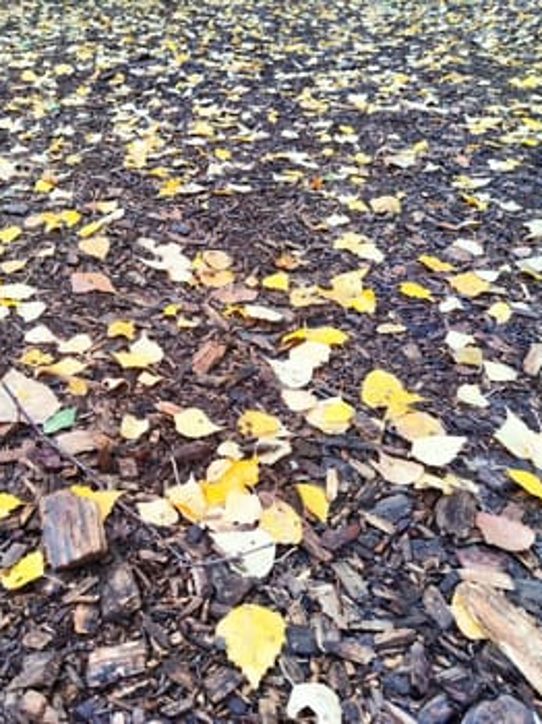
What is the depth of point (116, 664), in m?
0.429
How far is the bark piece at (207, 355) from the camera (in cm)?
64.9
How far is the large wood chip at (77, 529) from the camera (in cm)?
48.1
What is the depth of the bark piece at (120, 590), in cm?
45.7
